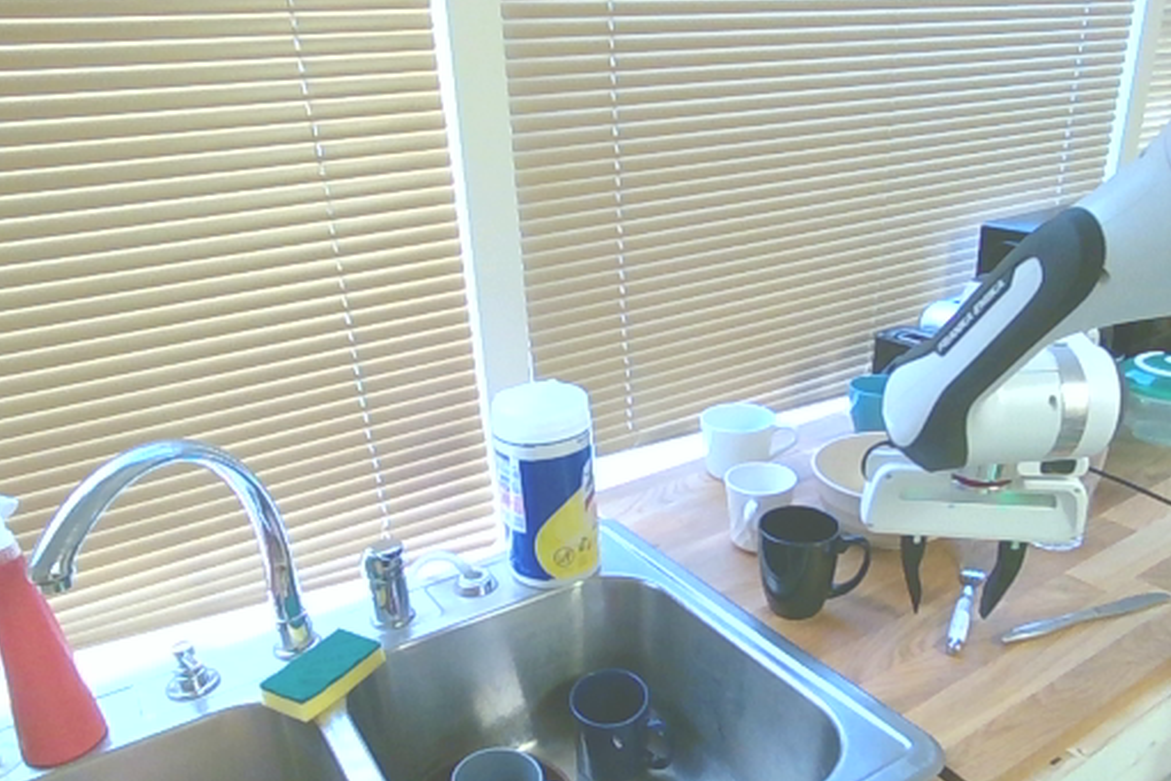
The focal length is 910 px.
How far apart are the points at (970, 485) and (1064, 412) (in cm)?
16.3
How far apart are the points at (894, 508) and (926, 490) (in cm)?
3.4
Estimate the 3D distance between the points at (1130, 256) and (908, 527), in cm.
39.6
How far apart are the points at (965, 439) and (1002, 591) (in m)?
0.29
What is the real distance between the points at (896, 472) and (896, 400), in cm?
16.1
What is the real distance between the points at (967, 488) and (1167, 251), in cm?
35.7
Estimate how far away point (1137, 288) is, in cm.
52.2
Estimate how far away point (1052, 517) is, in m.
0.84
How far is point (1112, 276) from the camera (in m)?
0.53
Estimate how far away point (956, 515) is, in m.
0.85
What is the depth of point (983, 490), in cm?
82.2
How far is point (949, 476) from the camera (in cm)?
83.6
